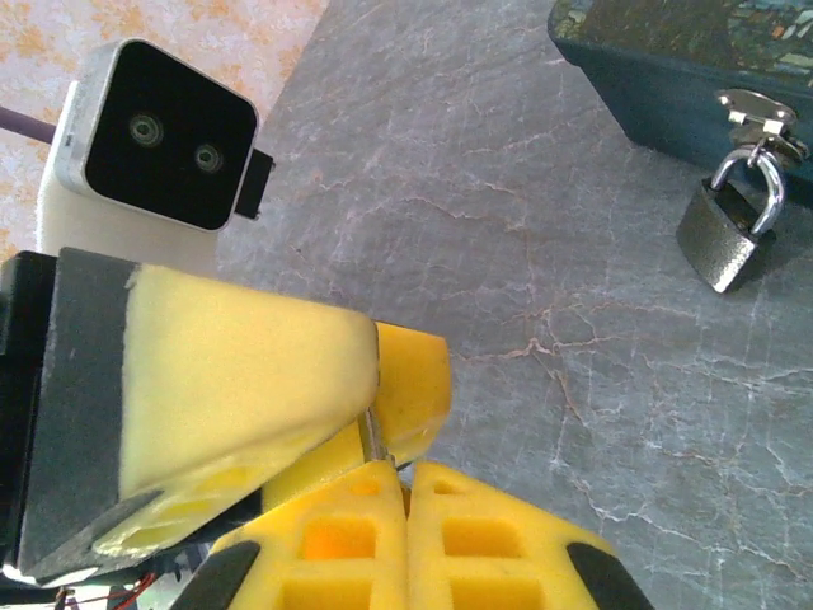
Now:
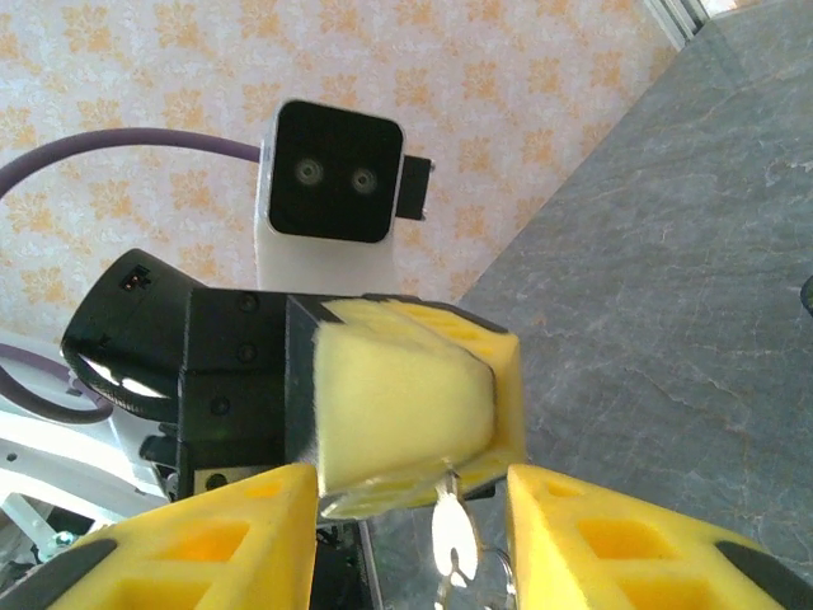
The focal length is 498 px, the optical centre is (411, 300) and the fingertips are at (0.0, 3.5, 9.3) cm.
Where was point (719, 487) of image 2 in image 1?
[508, 293]
